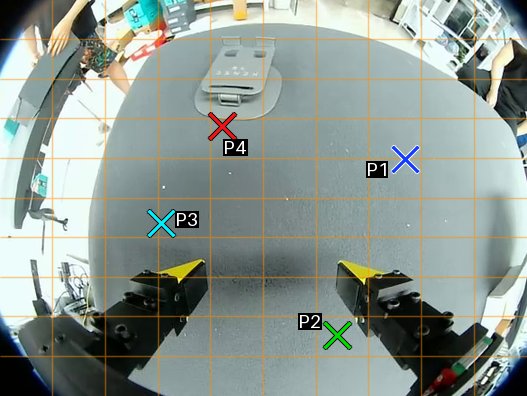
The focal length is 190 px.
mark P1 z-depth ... 0.14 meters
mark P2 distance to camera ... 0.12 meters
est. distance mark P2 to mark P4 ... 0.20 meters
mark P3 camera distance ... 0.14 meters
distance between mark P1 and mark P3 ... 0.23 meters
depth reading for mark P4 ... 0.15 meters
